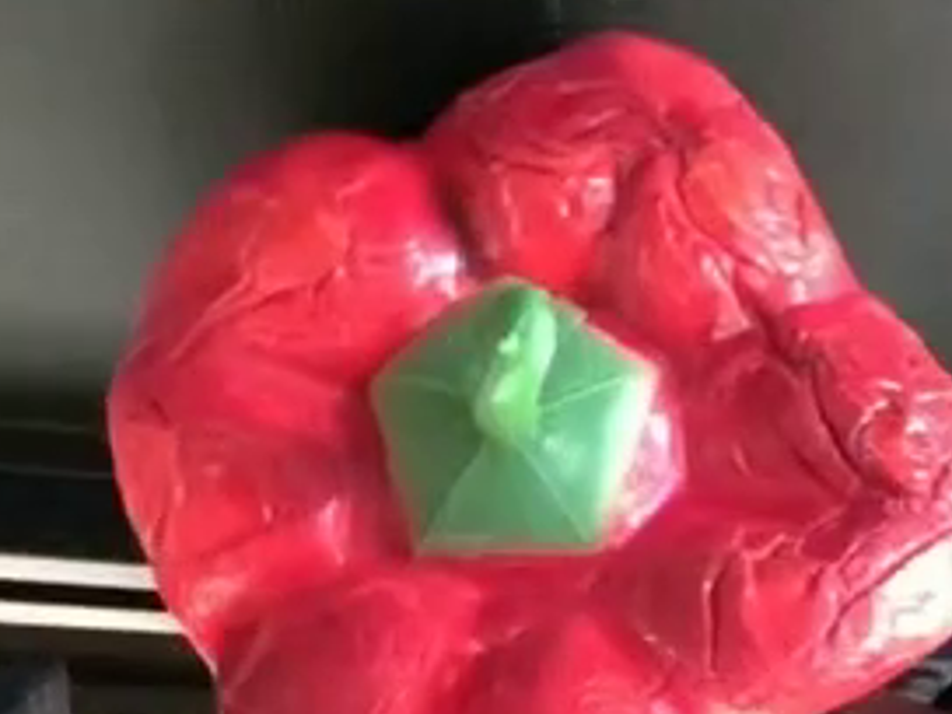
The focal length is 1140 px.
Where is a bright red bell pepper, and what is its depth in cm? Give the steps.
Position in the image: (558, 463)
Edges: (218, 670), (832, 234)
Size in pixels = √((832 − 218)² + (670 − 234)²) = 753 px
True size ≈ 5.7 cm
Distance = focal length × true size ÷ size in pixels = 1140 × 5.7 ÷ 753 = 8.6 cm
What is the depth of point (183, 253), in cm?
8.7
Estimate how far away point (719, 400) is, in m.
0.08
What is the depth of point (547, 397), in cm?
7.9
